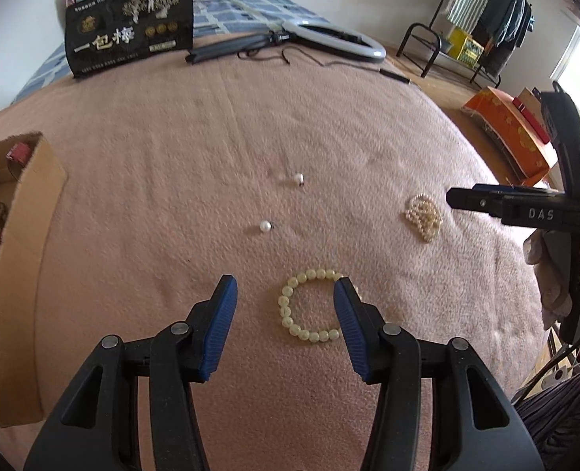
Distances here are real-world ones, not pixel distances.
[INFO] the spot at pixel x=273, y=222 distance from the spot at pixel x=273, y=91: 19.6 cm
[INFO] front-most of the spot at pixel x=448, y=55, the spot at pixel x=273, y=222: the spot at pixel x=273, y=222
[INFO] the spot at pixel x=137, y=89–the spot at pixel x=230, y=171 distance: 21.2 cm
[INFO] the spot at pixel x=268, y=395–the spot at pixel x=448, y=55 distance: 228.3 cm
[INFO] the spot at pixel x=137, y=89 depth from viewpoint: 24.0 cm
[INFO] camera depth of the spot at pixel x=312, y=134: 24.9 cm
